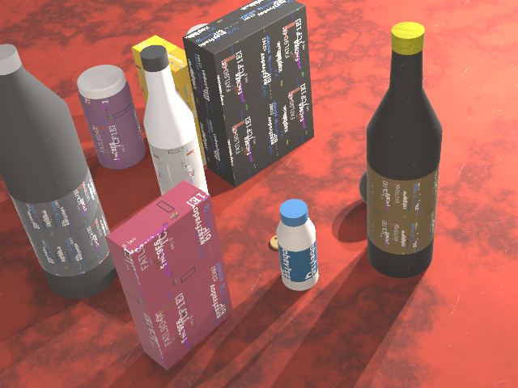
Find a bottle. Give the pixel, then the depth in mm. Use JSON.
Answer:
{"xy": [169, 125], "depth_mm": 878}

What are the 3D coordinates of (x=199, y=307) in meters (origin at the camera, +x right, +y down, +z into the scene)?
(-0.063, 0.120, 0.795)

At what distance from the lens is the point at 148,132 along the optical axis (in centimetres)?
89.3

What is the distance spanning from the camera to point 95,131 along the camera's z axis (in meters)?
1.014

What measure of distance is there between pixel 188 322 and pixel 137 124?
0.353 meters

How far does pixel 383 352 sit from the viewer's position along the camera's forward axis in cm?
79.0

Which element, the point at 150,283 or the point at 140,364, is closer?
the point at 150,283

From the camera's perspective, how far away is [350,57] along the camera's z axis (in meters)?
1.214

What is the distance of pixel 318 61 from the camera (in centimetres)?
121.4

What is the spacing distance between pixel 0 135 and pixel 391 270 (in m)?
0.446

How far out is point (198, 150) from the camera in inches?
36.67

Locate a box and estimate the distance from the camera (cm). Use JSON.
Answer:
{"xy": [252, 86], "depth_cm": 93.6}

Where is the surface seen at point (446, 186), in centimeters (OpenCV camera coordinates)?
(24.1, -1.0, 96.8)

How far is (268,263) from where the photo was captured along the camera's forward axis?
0.901 m

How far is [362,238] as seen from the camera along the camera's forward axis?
0.915 m

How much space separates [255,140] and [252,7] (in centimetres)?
16.9

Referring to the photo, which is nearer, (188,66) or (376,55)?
(188,66)

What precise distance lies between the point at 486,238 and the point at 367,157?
0.213 m

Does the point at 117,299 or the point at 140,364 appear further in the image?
the point at 117,299
